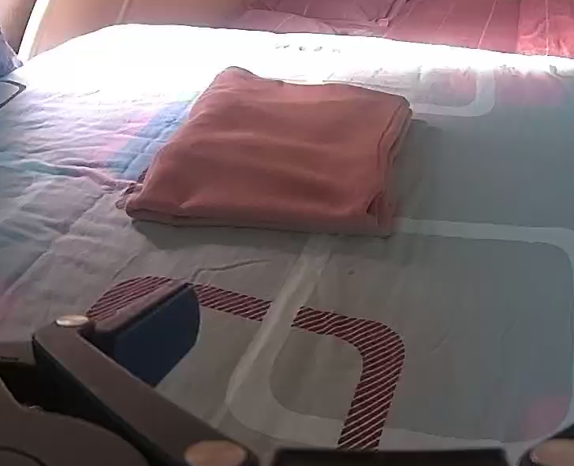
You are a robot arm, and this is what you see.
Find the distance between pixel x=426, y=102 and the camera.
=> 70.6 cm
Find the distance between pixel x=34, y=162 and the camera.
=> 66.6 cm
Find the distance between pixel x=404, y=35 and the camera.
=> 169.2 cm
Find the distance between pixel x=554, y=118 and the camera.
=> 64.2 cm
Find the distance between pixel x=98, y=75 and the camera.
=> 86.2 cm
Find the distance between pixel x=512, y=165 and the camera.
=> 57.7 cm
